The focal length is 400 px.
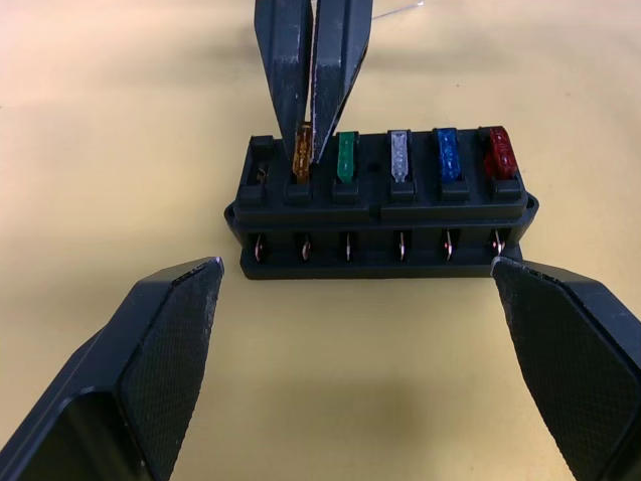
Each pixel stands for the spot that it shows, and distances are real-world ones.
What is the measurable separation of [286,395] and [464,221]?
2.96 inches

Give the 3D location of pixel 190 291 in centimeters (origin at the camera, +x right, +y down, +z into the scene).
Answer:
(-2.6, 1.0, 8.0)

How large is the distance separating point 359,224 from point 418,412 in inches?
2.24

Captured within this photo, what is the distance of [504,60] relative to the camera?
196 millimetres

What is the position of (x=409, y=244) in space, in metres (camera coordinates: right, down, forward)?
(0.029, 0.001, 0.131)

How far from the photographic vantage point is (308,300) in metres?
0.137

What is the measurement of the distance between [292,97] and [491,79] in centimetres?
12.0

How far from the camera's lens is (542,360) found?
0.255ft

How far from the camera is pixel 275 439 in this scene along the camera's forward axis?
10.7 centimetres

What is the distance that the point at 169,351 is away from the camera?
6.9 cm

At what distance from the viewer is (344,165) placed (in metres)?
0.121

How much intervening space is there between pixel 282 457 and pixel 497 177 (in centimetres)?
10.2

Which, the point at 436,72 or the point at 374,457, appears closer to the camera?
the point at 374,457

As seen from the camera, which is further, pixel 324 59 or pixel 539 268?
pixel 324 59

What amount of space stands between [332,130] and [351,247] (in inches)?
1.50

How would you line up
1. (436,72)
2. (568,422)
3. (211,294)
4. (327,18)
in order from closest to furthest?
(568,422) → (211,294) → (327,18) → (436,72)

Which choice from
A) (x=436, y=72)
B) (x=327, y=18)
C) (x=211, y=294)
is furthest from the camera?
(x=436, y=72)

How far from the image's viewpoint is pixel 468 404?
109 mm

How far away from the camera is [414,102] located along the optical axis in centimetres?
18.5

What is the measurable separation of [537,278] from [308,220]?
0.222 feet

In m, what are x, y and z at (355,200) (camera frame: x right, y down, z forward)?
(0.011, -0.012, 0.120)

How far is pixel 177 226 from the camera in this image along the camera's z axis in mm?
161
